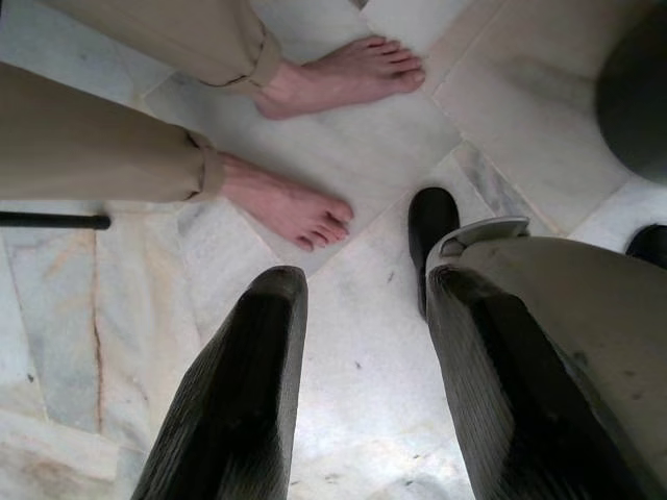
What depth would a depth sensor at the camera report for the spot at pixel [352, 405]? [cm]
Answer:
From where the picture was taken, the spot at pixel [352, 405] is about 66.5 cm away.
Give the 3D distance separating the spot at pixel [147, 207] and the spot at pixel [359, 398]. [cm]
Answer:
The estimated distance from the spot at pixel [359, 398] to the spot at pixel [147, 207] is 46.4 cm.
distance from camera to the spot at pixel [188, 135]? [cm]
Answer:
Measured from the camera, the spot at pixel [188, 135] is 50.1 cm away.
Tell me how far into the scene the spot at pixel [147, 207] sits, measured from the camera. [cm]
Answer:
The range from the camera to the spot at pixel [147, 207] is 69.1 cm.
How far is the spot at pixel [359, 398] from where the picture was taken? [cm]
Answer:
From the viewpoint of this photo, the spot at pixel [359, 398] is 66.2 cm away.
